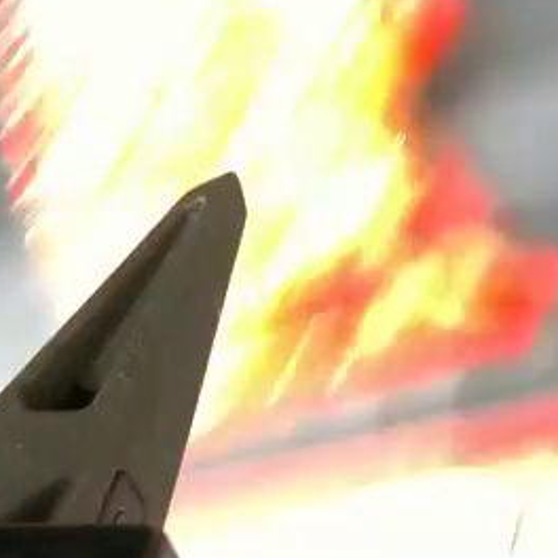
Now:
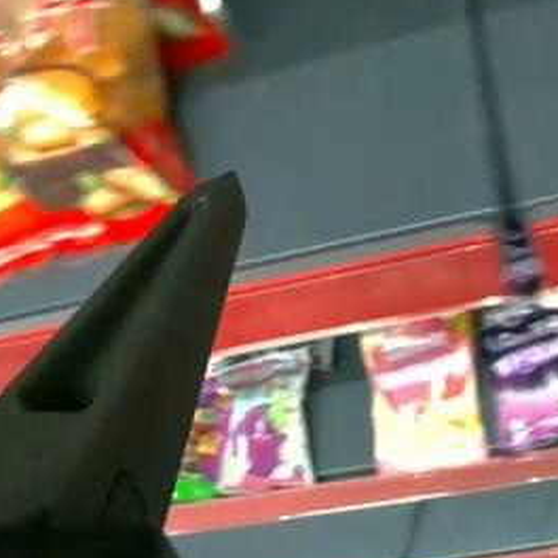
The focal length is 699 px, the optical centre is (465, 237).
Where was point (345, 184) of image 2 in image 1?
out of view
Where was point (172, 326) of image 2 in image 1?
on the gripper
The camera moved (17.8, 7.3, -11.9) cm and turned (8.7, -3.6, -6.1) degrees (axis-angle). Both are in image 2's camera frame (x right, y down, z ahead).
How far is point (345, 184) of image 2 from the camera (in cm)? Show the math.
Match in image 1: out of view, so can't triangulate
Depth by eye ≈ 35.3 cm
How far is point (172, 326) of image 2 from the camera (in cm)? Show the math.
Match in image 1: it moves with the camera, so can't triangulate
Depth by eye ≈ 9.4 cm
